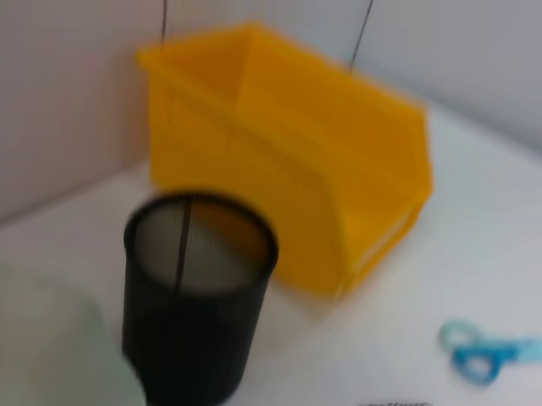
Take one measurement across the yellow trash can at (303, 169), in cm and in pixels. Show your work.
Real span ≈ 24.1 cm
Edge pixels: (150, 87), (410, 226)
Apparent span = √((410 - 150)² + (226 - 87)²) = 295 px
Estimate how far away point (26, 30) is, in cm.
33.0
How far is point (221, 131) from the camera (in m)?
0.37
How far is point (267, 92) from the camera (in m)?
0.49
